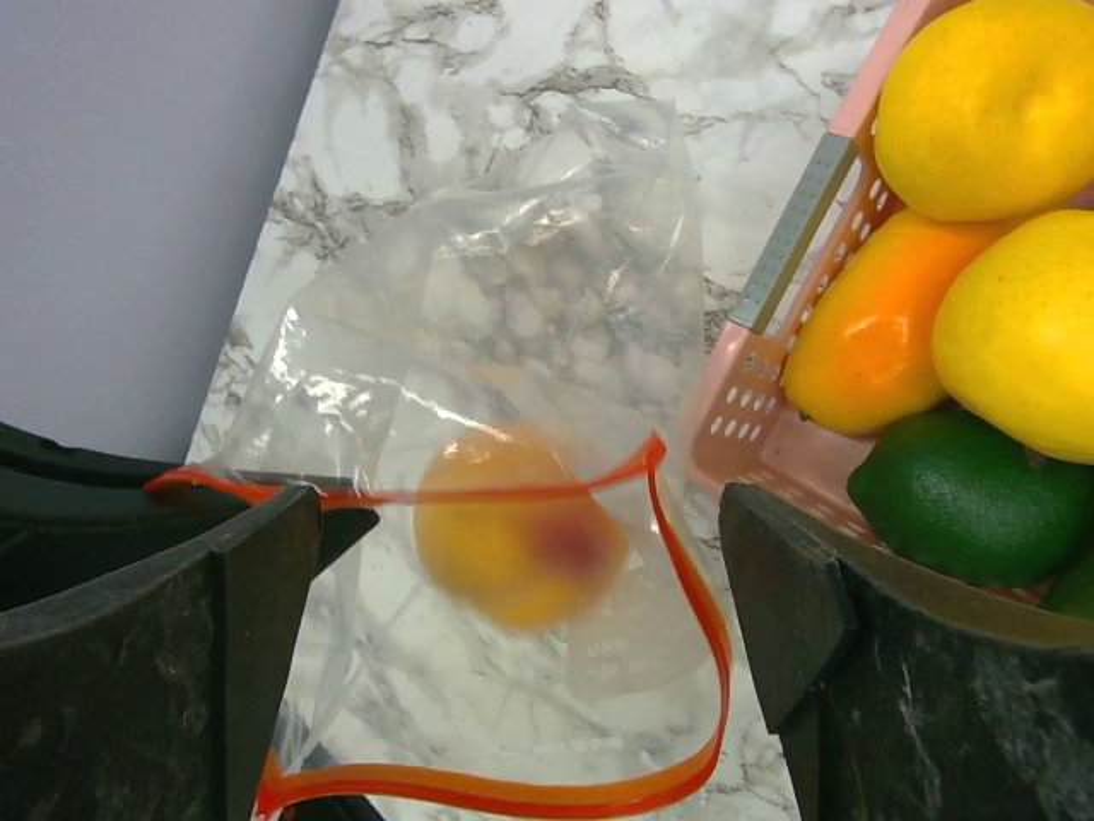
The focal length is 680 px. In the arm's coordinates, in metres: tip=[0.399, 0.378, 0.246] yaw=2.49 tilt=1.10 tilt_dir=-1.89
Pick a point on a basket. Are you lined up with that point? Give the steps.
Basket: pixel (749, 440)
Spot straight below the gripper: (768, 493)
Gap right in the picture ~ 0.000 m
Gap up in the picture ~ 0.024 m
Picture right, in the arm's axes = (cos(yaw), sin(yaw)) = (cos(2.49), sin(2.49)) = (-0.795, 0.606)
Picture up, in the arm's axes = (-sin(yaw), cos(yaw)) = (-0.606, -0.795)
Move = gap right * picture right + gap up * picture up = 0.000 * (-0.795, 0.606) + 0.024 * (-0.606, -0.795) = (-0.015, -0.019) m
Goal = tip + move = (0.399, 0.378) + (-0.015, -0.019) = (0.384, 0.359) m
Distance to move = sqrt((-0.015)**2 + (-0.019)**2) = 0.024 m
Lined up (within 0.02 m)? 0.024 >= 0.02, so no
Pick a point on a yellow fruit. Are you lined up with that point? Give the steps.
Yellow fruit: pixel (1012, 342)
Spot straight below the gripper: (768, 493)
Gap right in the picture ~ 0.101 m
Gap up in the picture ~ 0.043 m
Picture right, in the arm's axes = (cos(yaw), sin(yaw)) = (cos(2.49), sin(2.49)) = (-0.795, 0.606)
Picture up, in the arm's axes = (-sin(yaw), cos(yaw)) = (-0.606, -0.795)
Move = gap right * picture right + gap up * picture up = 0.101 * (-0.795, 0.606) + 0.043 * (-0.606, -0.795) = (-0.106, 0.027) m
Goal = tip + move = (0.399, 0.378) + (-0.106, 0.027) = (0.293, 0.405) m
Distance to move = sqrt((-0.106)**2 + 0.027**2) = 0.109 m
Lined up (within 0.02 m)? 0.109 >= 0.02, so no
